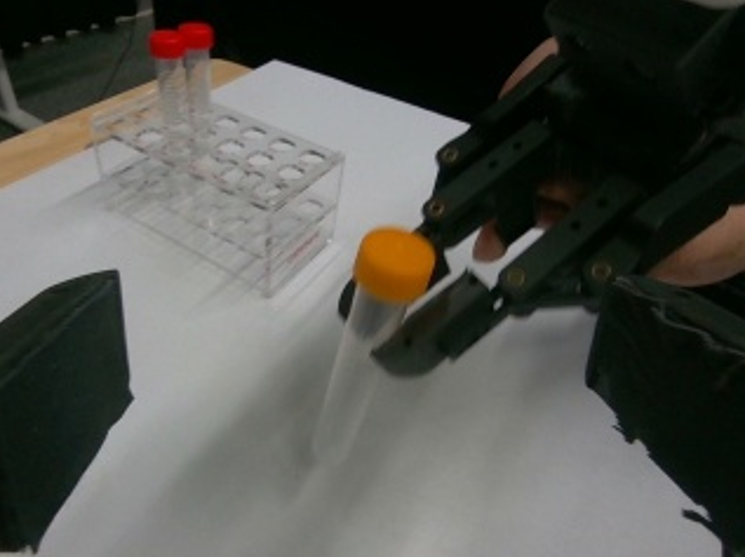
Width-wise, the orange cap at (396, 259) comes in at 0.8 inches.
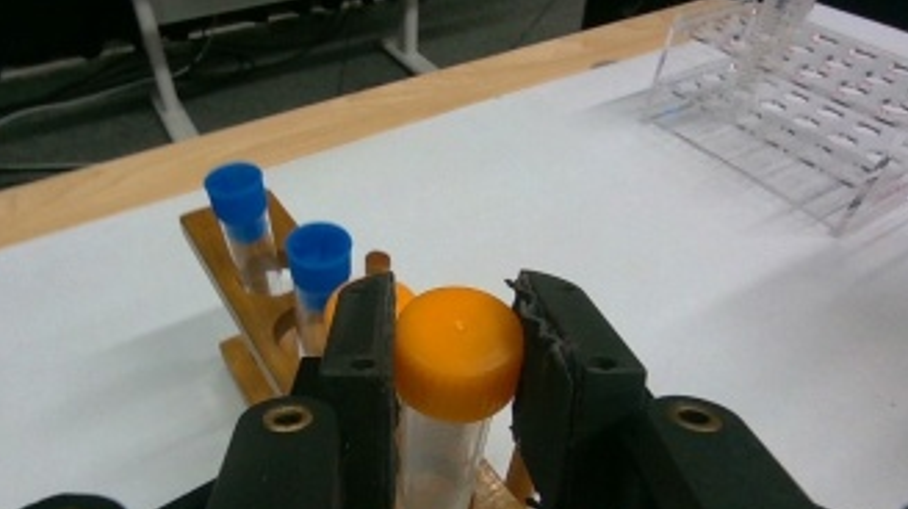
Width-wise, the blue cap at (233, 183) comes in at 0.6 inches.
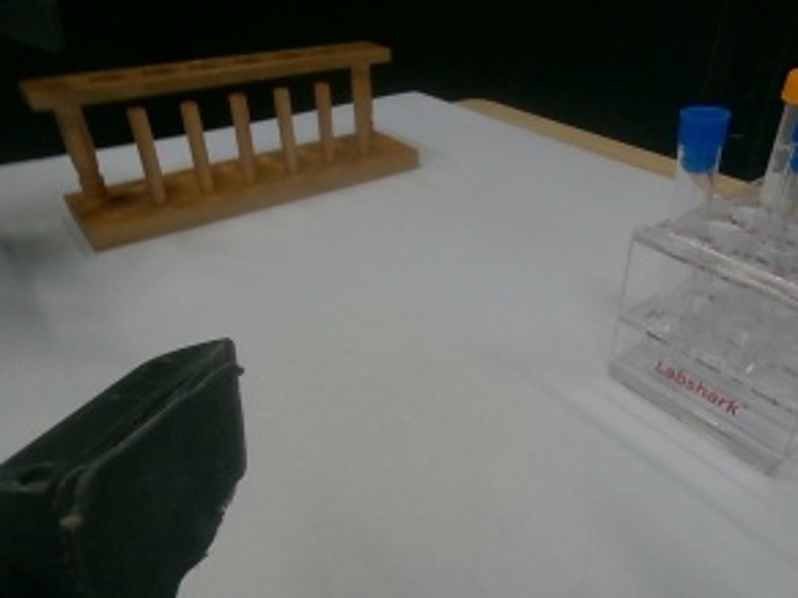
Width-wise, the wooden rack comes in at 4.0 inches.
